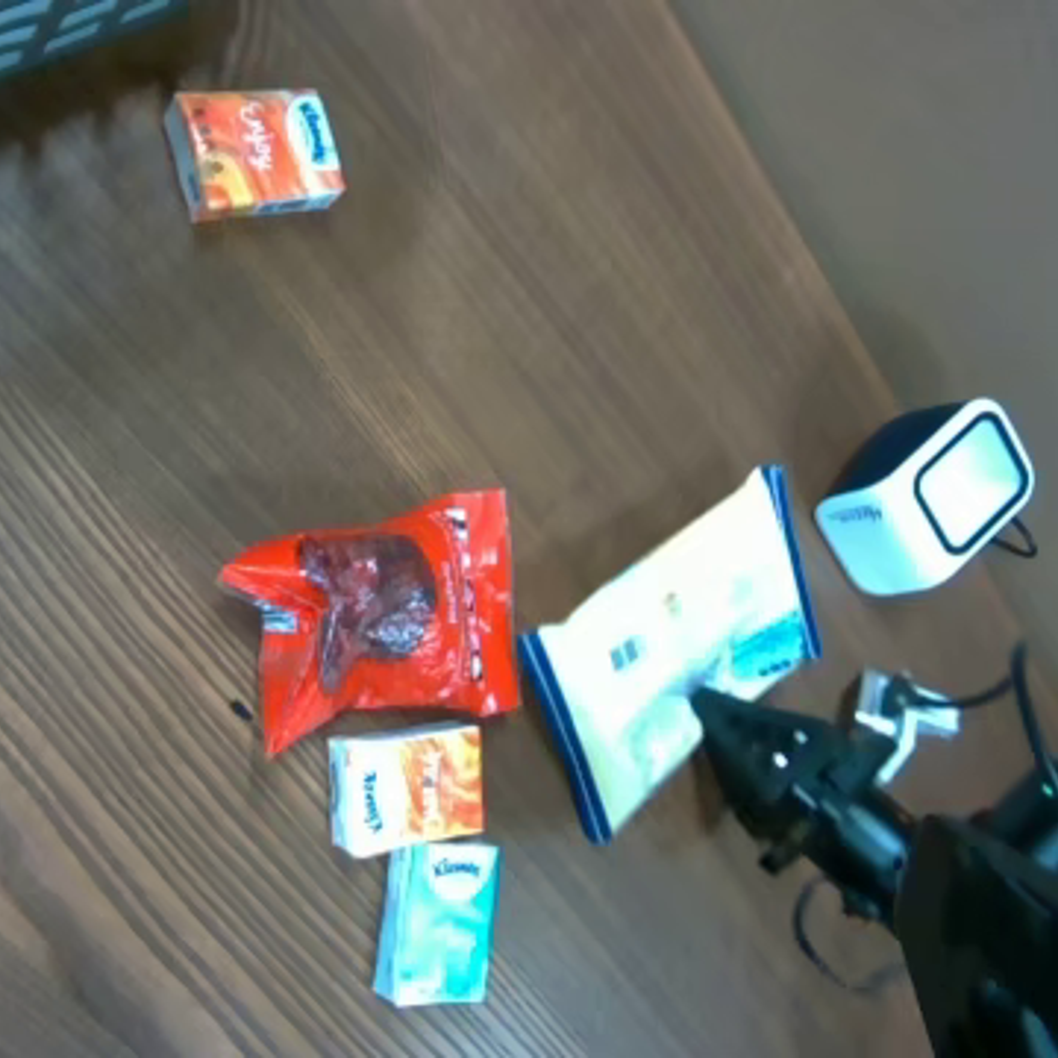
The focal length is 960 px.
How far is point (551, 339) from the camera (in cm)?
55.2
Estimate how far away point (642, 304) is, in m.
0.592
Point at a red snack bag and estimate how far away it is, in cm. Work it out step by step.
Location: (386, 598)
Endpoints: (361, 529), (392, 705)
Apparent size = √((392 − 361)² + (705 − 529)²) = 179 px
True size ≈ 8.4 cm
Depth = focal length × true size ÷ apparent size = 960 × 8.4 ÷ 179 = 45.1 cm
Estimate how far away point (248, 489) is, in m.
0.448
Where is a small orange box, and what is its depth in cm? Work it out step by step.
Location: (251, 136)
Endpoints: (174, 159), (332, 143)
Apparent size = √((332 − 174)² + (159 − 143)²) = 159 px
True size ≈ 7.5 cm
Depth = focal length × true size ÷ apparent size = 960 × 7.5 ÷ 159 = 45.3 cm
